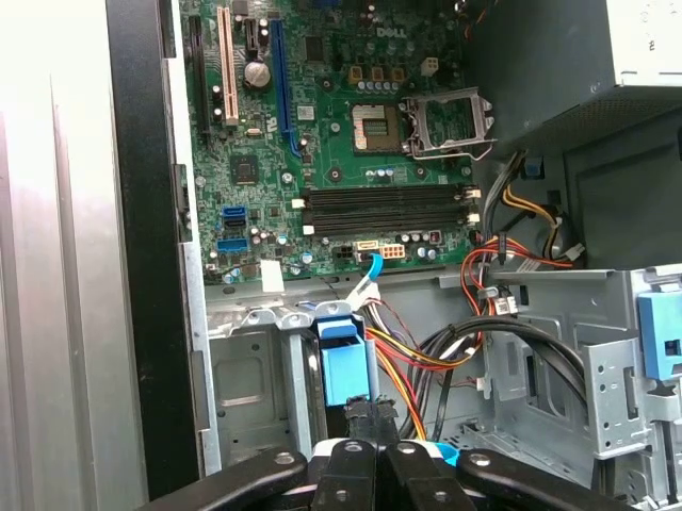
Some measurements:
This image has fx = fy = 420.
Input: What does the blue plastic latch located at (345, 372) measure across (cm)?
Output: 2.1 cm
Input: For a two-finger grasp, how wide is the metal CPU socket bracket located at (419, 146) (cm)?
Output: 6.7 cm
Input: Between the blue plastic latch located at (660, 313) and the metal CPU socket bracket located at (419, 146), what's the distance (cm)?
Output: 21.2 cm
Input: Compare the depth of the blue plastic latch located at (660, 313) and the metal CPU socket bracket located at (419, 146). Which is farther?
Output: The metal CPU socket bracket
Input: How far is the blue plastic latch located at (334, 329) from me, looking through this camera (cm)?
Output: 19.0 cm
